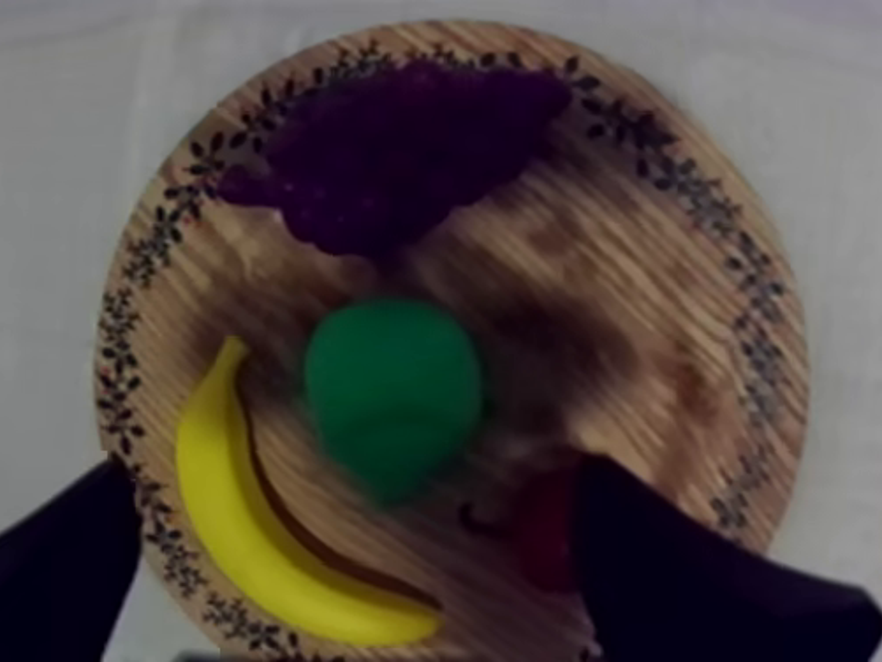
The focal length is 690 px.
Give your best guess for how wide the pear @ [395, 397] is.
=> 2.5 inches
